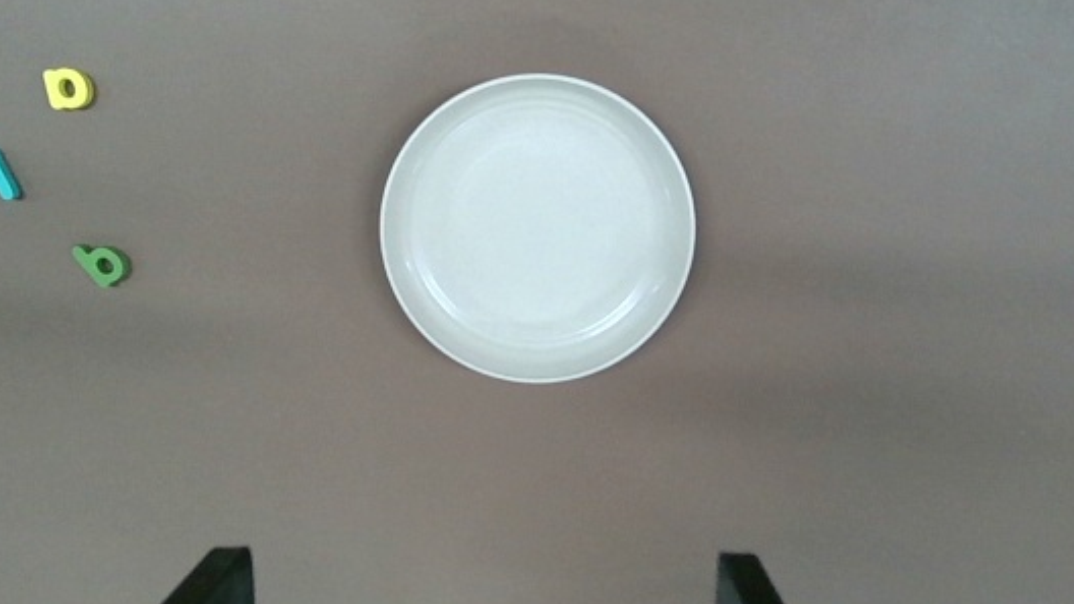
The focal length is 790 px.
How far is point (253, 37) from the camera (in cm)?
48.5
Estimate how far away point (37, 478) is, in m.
0.57
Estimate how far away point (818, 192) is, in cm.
51.4
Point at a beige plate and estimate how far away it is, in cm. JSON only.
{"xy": [538, 228], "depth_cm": 51.7}
